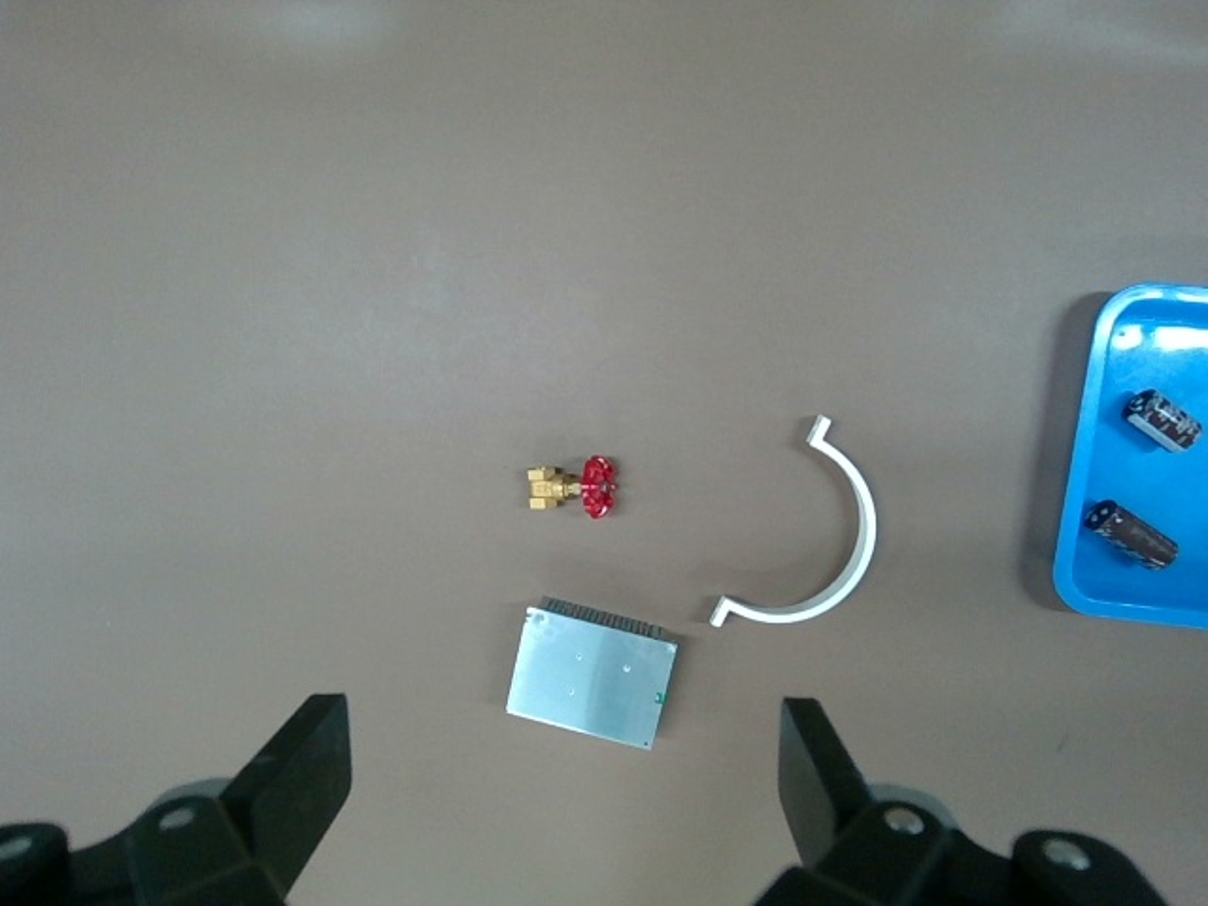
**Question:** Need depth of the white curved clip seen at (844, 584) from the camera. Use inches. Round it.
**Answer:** around 24 in

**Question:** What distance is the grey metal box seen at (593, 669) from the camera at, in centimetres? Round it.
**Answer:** around 62 cm

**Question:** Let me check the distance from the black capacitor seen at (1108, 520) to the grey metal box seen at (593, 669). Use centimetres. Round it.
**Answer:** around 43 cm

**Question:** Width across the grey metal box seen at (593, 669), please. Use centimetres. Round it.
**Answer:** around 13 cm

